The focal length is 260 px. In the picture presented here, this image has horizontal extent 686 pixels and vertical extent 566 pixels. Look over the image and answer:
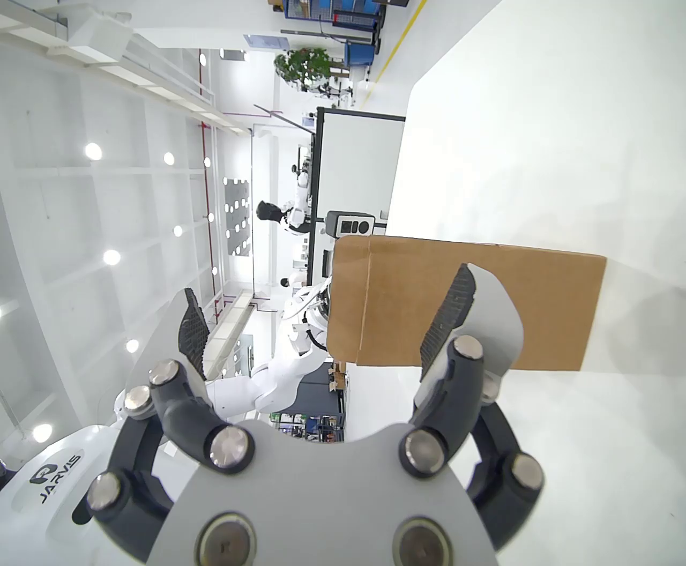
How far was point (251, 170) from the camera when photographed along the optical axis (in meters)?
6.161

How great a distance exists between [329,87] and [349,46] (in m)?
0.945

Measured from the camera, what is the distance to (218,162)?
6.050 meters

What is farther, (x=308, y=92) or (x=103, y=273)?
(x=308, y=92)

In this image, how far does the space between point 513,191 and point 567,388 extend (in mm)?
176

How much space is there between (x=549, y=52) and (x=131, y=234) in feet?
17.520

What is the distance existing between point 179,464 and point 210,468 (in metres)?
0.517

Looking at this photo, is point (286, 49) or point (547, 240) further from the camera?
point (286, 49)

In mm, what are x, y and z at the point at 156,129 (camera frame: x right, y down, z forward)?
(-3198, -2571, 4509)

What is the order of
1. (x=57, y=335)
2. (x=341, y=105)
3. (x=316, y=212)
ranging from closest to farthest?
1. (x=316, y=212)
2. (x=57, y=335)
3. (x=341, y=105)

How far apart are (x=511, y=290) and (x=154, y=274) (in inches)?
222.99

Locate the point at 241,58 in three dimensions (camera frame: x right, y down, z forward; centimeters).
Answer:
(-192.4, -448.9, 519.8)

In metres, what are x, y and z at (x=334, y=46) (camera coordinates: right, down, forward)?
(0.034, -3.794, 4.157)

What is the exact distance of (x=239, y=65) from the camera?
524.2 centimetres

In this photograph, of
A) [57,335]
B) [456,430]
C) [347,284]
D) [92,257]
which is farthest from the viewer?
[92,257]

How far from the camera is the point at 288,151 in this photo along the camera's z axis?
6061mm

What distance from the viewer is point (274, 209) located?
2.525 meters

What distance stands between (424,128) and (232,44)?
213.25 inches

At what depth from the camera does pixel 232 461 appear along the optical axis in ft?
0.171

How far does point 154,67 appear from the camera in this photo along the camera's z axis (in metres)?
3.887

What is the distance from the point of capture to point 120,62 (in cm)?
325.8

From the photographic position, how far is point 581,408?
15.6 centimetres

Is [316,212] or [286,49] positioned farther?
[286,49]
